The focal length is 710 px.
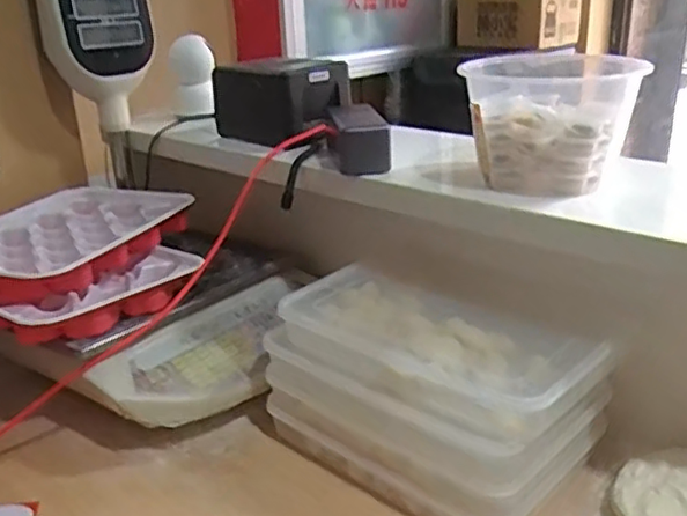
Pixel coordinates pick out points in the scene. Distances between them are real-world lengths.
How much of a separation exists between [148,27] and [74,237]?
34.5 centimetres

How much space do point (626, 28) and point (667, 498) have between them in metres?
1.973

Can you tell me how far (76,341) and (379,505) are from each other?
1.137ft

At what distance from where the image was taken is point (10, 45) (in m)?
0.956

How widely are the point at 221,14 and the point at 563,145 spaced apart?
131.6cm

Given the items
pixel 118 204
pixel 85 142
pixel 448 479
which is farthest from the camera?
pixel 85 142

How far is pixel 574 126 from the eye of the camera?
2.030 feet

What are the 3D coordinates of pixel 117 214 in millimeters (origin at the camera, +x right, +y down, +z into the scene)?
(-295, -57, 922)

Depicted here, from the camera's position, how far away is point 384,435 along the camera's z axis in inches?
25.62

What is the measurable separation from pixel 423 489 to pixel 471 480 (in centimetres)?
5.7

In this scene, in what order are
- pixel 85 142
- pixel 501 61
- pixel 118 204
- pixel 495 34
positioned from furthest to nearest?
pixel 495 34, pixel 85 142, pixel 118 204, pixel 501 61

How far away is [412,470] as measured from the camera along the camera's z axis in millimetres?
632

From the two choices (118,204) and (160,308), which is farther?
(118,204)

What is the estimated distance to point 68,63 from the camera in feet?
3.094

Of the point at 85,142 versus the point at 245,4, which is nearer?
the point at 85,142

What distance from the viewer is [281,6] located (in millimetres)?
1683

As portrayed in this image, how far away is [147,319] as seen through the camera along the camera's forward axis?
0.755 meters

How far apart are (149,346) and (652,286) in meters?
0.502

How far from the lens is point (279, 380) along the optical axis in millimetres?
720

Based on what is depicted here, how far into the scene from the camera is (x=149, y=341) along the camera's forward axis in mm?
748

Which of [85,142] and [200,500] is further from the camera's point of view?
[85,142]

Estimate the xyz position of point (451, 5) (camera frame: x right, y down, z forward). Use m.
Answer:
(0.312, -0.729, 2.038)

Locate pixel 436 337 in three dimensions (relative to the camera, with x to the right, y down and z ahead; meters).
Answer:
(0.085, 0.072, 0.645)
